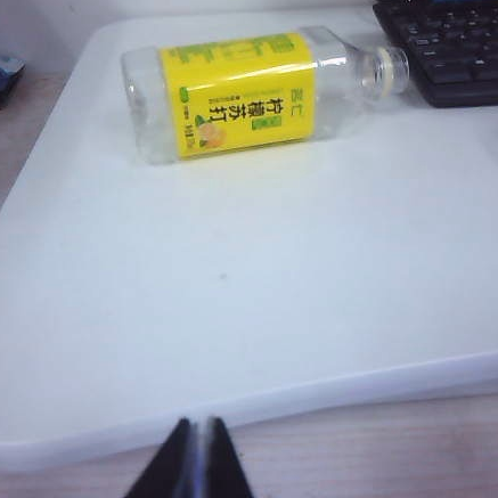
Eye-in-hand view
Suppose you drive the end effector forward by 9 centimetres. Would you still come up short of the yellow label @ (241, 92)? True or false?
true

